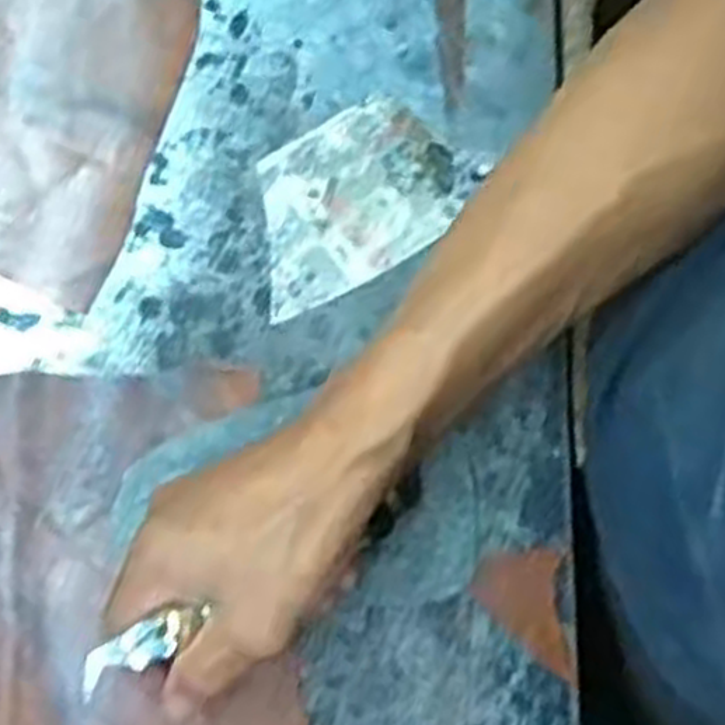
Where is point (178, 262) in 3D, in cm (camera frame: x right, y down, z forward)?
(-8.5, -4.6, 47.9)

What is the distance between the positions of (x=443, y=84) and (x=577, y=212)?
0.466 feet

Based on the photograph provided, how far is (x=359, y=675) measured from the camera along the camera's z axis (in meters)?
0.479

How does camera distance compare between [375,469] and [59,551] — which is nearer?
[375,469]

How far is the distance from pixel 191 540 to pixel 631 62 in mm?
232

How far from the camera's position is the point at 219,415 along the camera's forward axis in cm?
47.6

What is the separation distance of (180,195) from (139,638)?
0.625ft

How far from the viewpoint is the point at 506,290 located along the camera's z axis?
37.9cm

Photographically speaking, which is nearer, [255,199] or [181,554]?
[181,554]

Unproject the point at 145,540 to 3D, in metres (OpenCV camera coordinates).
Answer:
(-0.084, 0.067, 0.415)

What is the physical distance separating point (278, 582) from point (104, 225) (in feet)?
0.612

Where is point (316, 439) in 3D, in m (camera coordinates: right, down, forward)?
(-0.018, 0.027, 0.396)

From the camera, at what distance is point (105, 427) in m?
0.475

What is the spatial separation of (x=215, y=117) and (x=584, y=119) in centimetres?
18.9

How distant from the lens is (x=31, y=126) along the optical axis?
1.570 feet

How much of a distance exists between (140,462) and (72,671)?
0.301 ft

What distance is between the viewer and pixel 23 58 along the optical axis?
18.76 inches

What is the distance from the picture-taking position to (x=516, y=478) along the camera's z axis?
485 millimetres

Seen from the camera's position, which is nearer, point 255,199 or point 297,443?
point 297,443

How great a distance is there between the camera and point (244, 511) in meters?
0.400

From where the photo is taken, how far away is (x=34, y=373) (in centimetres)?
47.4
